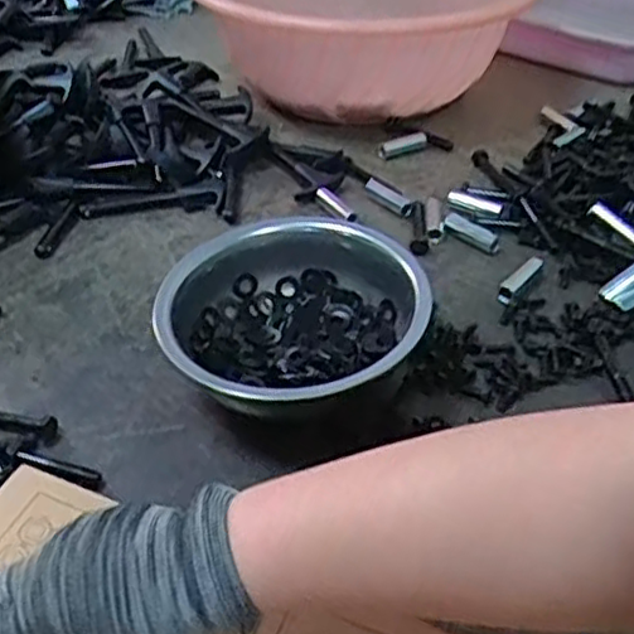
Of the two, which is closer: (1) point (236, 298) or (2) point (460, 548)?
(2) point (460, 548)

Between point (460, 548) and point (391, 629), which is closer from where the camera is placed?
point (460, 548)

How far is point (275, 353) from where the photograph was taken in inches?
22.22

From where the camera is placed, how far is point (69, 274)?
2.167ft

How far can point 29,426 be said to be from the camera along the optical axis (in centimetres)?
51.6

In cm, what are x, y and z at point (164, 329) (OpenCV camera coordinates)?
(-9.8, 0.8, 51.4)

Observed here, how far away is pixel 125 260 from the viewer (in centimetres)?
68.0

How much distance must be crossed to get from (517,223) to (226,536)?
46.0 cm

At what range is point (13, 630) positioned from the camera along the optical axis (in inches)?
12.80

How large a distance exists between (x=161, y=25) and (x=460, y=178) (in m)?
0.589

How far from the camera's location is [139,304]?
62.5 centimetres

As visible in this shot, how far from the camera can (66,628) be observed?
1.060ft

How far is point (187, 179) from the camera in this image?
0.754 meters

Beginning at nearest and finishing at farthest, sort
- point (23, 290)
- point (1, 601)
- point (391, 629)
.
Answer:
point (1, 601) < point (391, 629) < point (23, 290)

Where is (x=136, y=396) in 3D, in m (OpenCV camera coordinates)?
(-0.124, 0.054, 0.551)

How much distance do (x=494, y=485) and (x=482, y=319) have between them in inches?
12.13

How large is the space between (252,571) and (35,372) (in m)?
0.302

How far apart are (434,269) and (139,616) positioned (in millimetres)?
411

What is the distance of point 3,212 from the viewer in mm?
723

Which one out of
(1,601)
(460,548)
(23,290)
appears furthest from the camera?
(23,290)

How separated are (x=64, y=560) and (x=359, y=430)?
0.227 metres

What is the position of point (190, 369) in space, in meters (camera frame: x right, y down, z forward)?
(-0.076, 0.032, 0.482)
